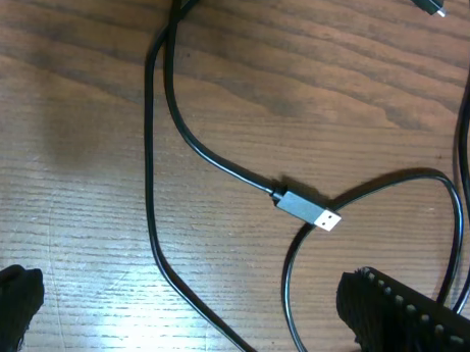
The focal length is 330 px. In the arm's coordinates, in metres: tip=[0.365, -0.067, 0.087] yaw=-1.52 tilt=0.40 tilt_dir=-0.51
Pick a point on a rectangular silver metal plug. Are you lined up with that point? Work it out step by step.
Rectangular silver metal plug: pixel (312, 211)
Going straight down, the gripper lands at: (152, 209)
Offset right in the picture ≈ 0.094 m
Offset up in the picture ≈ -0.003 m
Picture right, in the arm's axes = (cos(yaw), sin(yaw)) = (cos(-1.52), sin(-1.52)) = (0.051, -0.999)
Picture up, in the arm's axes = (-sin(yaw), cos(yaw)) = (0.999, 0.051)
Move = offset right · picture right + offset up · picture up = 0.094 · (0.051, -0.999) + (-0.003) · (0.999, 0.051) = (0.002, -0.094) m
New position = tip + move = (0.365, -0.067) + (0.002, -0.094) = (0.367, -0.161) m
Distance to move = √(0.002² + (-0.094)²) = 0.094 m
Lined up (within 0.02 m)? 0.094 ≥ 0.02, so no
